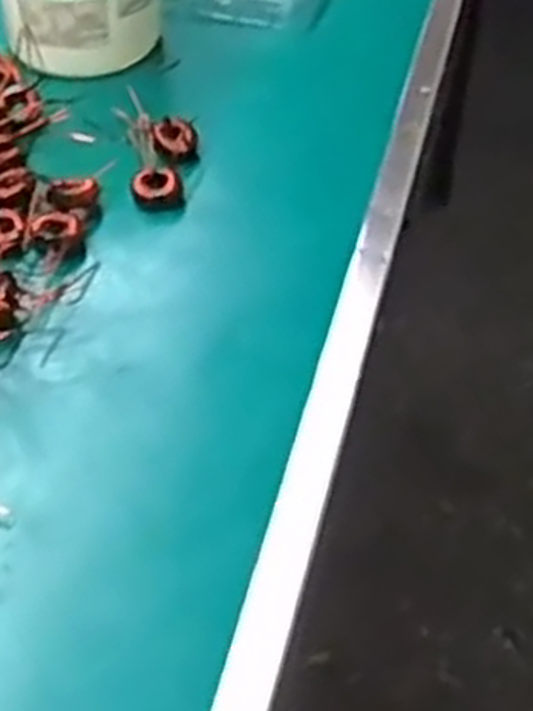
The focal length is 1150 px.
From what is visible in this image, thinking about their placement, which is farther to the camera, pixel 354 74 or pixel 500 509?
pixel 500 509

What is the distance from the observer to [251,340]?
0.566 metres

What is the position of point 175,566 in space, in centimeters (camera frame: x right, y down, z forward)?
(-3.7, 8.2, 47.5)

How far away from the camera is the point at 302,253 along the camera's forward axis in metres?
0.604

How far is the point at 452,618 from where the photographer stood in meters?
1.274

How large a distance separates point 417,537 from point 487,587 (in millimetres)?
88

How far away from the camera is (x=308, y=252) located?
60.4 cm

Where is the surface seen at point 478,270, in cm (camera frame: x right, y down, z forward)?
(27.6, -11.3, 152.4)

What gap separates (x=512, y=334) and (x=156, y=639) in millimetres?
1113

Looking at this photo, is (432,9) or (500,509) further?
(500,509)

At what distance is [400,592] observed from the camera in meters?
1.282

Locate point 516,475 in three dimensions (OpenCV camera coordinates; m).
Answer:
(0.289, 0.134, 1.396)

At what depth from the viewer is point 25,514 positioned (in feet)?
1.597

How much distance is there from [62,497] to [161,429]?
0.055m

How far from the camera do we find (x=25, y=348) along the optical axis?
21.98 inches

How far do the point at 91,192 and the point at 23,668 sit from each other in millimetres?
257

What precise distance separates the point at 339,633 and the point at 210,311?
29.29 inches

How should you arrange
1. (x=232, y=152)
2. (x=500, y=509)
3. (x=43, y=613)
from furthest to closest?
(x=500, y=509) > (x=232, y=152) > (x=43, y=613)

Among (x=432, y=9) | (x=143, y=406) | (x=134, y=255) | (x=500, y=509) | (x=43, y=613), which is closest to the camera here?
(x=43, y=613)

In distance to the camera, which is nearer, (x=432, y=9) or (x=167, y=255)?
(x=167, y=255)

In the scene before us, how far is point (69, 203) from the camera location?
0.599 metres

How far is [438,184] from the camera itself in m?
1.555

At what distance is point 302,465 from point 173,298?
0.124 meters
